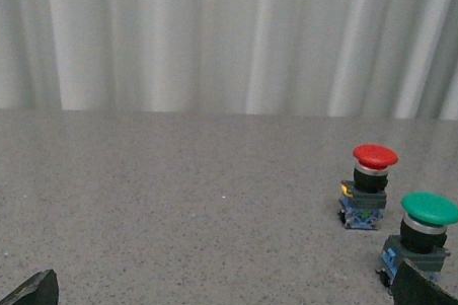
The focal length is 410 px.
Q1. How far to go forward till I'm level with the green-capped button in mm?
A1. 162

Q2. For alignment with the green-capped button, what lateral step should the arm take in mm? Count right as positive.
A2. +168

